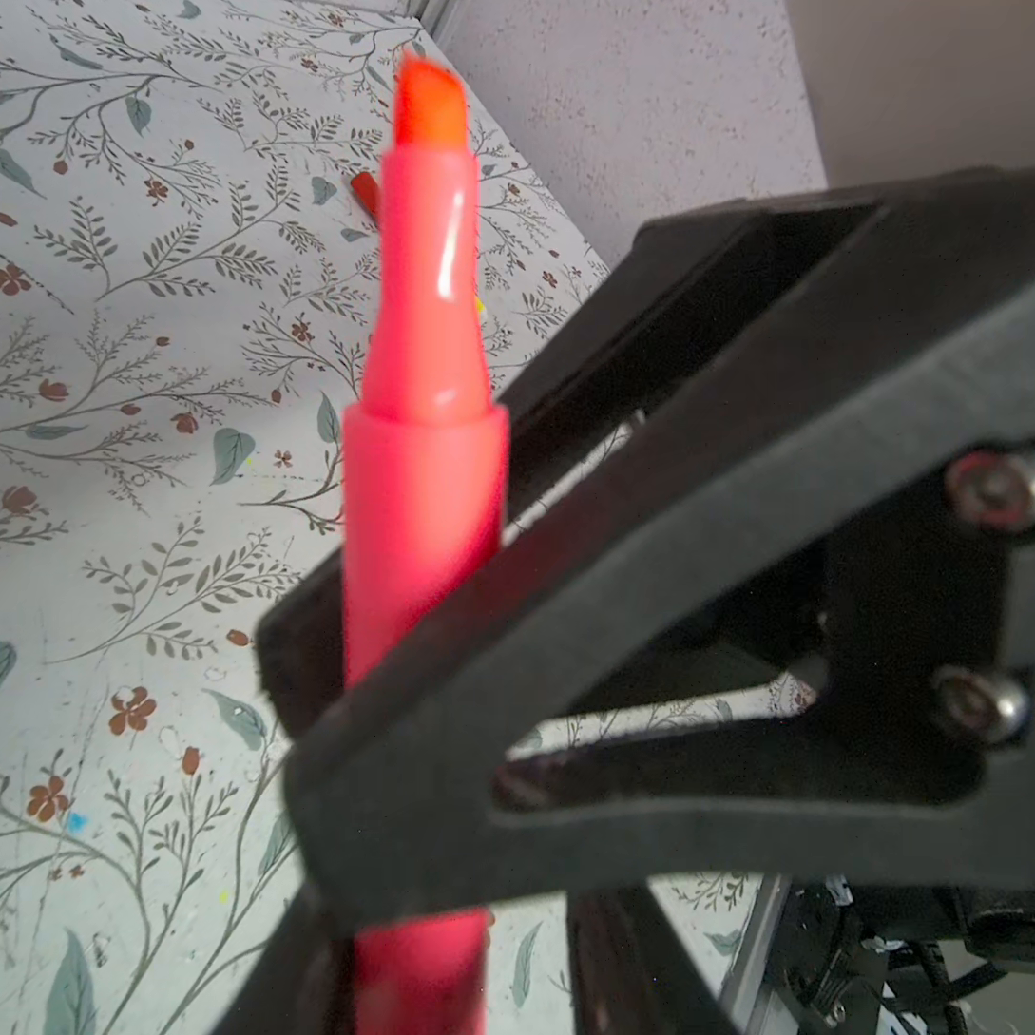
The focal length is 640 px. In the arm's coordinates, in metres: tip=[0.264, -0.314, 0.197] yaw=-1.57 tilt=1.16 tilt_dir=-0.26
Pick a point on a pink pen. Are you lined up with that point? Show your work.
Pink pen: at (422, 525)
Where the gripper would land if it went straight down: (475, 847)
Gap right in the image ≈ -0.033 m
Gap up in the image ≈ 0.016 m
Image right, in the arm's axes = (cos(yaw), sin(yaw)) = (cos(-1.57), sin(-1.57)) = (0.001, -1.000)
Image up, in the arm's axes = (-sin(yaw), cos(yaw)) = (1.000, 0.001)
Move = gap right × image right + gap up × image up = -0.033 × (0.001, -1.000) + 0.016 × (1.000, 0.001) = (0.016, 0.033) m
Goal = tip + move = (0.264, -0.314) + (0.016, 0.033) = (0.280, -0.281) m
Length of the move = √(0.016² + 0.033²) = 0.037 m
Lined up (within 0.02 m)? 0.037 ≥ 0.02, so no
